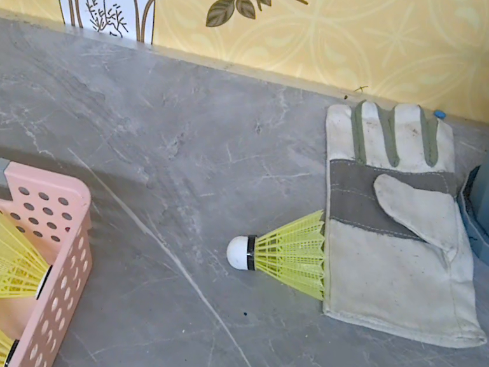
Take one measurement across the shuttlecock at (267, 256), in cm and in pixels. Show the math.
True size ≈ 7.7 cm
Opposite edges: (227, 257), (324, 255)
Size in pixels = √((324 - 227)² + (257 - 255)²) = 97 px
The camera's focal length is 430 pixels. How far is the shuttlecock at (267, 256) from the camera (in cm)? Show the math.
Distance from the camera = focal length · true size / size in pixels = 430 · 7.7 / 97 = 34.1 cm
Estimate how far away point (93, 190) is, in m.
0.405
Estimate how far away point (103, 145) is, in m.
0.439
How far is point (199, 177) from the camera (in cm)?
42.6
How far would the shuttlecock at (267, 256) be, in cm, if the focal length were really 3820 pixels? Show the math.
Distance from the camera = focal length · true size / size in pixels = 3820 · 7.7 / 97 = 303.2 cm
